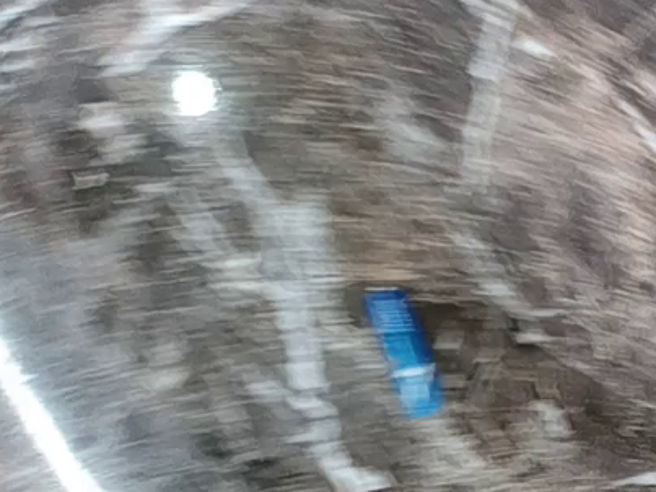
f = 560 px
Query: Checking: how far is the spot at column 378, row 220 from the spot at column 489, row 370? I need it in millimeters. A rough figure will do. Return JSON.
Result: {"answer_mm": 63}
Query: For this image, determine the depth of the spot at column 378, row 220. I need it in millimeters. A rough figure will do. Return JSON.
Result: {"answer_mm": 185}
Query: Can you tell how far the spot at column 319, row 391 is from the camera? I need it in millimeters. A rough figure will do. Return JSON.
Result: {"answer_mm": 178}
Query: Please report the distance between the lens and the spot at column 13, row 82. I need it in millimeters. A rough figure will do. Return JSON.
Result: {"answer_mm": 190}
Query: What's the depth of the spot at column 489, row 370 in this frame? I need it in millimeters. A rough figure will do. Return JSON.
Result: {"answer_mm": 179}
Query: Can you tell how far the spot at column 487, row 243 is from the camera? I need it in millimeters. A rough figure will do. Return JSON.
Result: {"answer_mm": 184}
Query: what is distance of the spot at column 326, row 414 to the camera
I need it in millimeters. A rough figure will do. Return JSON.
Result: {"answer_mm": 177}
